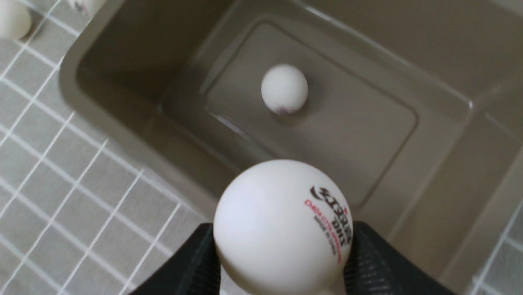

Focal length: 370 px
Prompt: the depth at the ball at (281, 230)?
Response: 9.4 cm

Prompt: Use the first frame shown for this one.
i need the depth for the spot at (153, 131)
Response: 30.3 cm

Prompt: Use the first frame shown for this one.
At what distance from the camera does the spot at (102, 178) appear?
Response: 35.8 cm

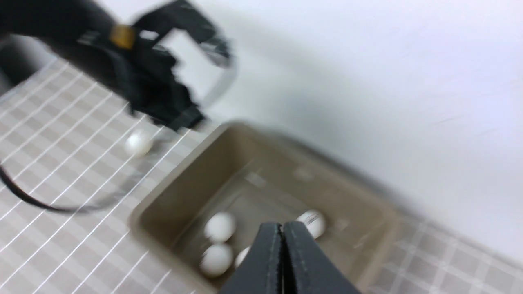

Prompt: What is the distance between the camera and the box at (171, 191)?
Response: 53.9 cm

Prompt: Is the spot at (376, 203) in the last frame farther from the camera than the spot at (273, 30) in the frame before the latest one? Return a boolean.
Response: true

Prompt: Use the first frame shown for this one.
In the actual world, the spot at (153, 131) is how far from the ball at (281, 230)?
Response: 23.4 cm

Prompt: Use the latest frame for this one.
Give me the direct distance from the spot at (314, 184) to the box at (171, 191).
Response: 21.1 cm

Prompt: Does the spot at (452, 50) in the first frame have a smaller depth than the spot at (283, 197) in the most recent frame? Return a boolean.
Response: true

